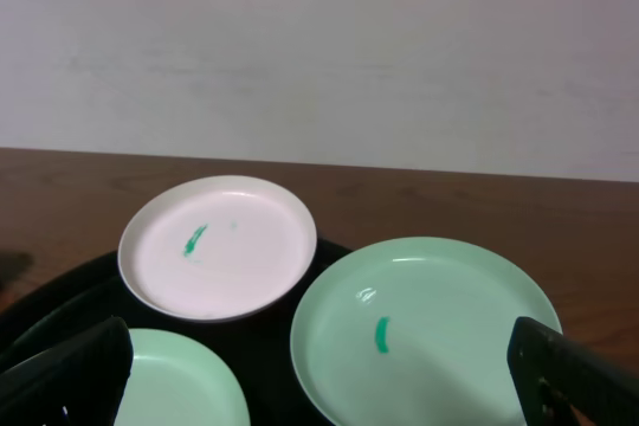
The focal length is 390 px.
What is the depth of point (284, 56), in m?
0.542
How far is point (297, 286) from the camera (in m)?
0.350
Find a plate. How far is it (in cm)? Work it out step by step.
Pixel: (215, 253)
Endpoints: (120, 248), (314, 248)
Apparent span = 314 - 120 = 194 px
Real span ≈ 17.9 cm
Depth = focal length × real span / apparent span = 390 × 17.9 / 194 = 36.0 cm
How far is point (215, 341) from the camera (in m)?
0.301
